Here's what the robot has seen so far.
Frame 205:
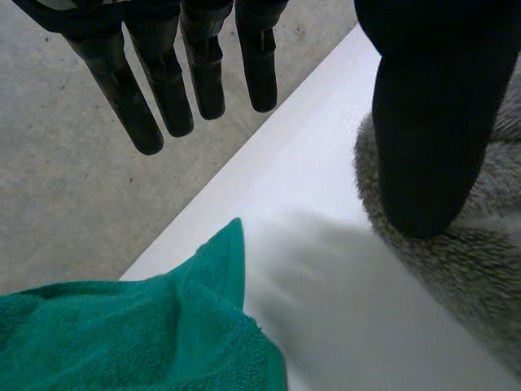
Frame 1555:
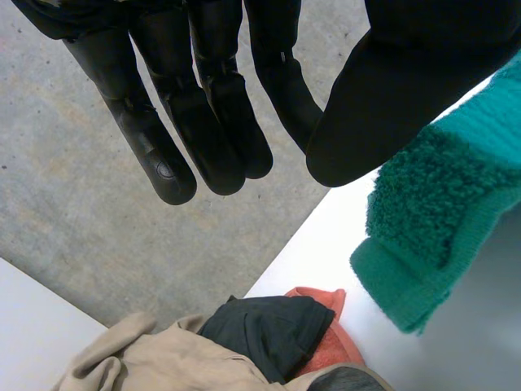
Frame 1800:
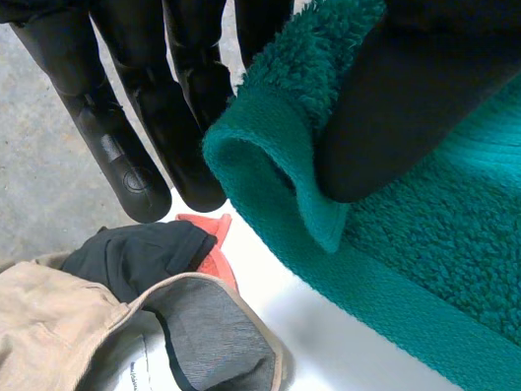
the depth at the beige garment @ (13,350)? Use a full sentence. The camera is separated from the beige garment @ (13,350) by 248mm.
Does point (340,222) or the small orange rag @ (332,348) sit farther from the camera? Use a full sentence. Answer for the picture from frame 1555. Between point (340,222) and the small orange rag @ (332,348), the greater distance from the camera belongs to point (340,222).
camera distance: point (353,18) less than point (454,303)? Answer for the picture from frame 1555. No.
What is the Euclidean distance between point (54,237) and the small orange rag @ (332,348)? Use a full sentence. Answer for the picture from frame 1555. A string stretched from point (54,237) to the small orange rag @ (332,348) would measure 506mm.
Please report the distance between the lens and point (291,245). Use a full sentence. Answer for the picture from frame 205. Measured from the camera, point (291,245) is 263mm away.
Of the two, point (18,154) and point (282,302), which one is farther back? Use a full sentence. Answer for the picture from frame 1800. Ranking point (18,154) and point (282,302) by depth, the farther comes out as point (18,154).
